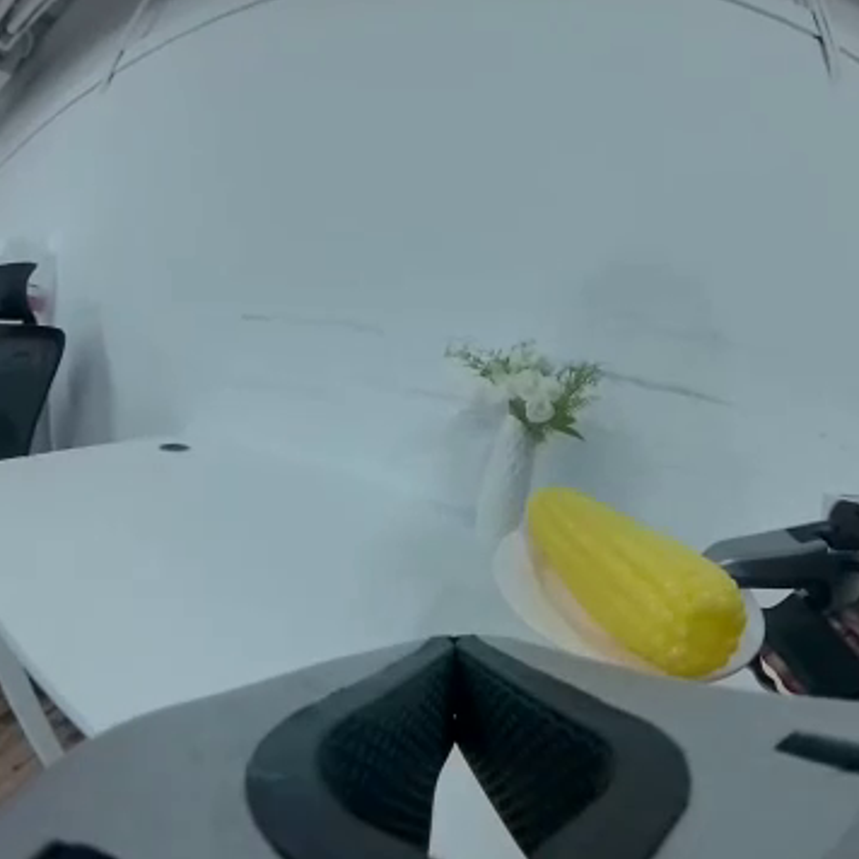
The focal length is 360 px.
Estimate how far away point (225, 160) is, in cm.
70.8
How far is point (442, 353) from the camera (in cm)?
67.7
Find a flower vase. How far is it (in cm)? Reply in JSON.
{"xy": [507, 474], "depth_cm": 53.3}
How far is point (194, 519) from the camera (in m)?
0.44
